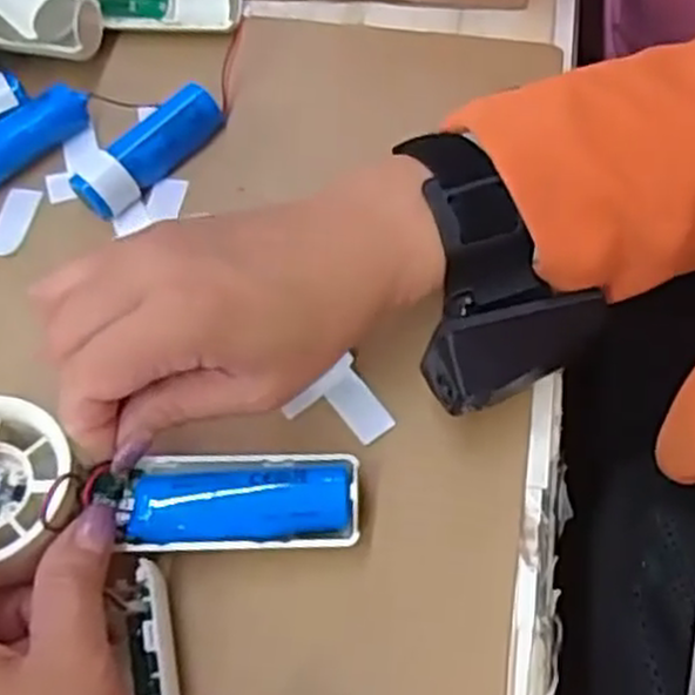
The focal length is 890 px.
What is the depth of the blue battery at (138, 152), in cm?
39.9
